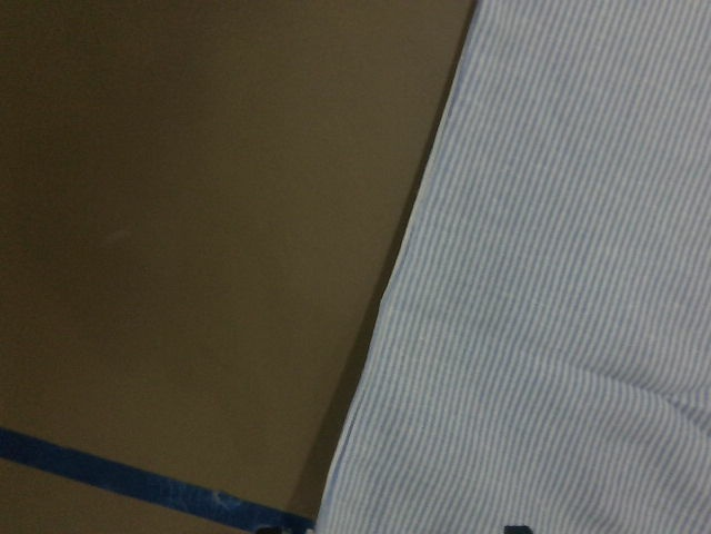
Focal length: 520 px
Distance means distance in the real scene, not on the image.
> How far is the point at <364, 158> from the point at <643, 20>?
102 millimetres
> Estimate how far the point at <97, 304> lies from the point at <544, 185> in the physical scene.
151 millimetres
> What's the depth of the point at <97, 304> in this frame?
170 millimetres
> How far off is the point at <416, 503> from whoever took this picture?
170 millimetres
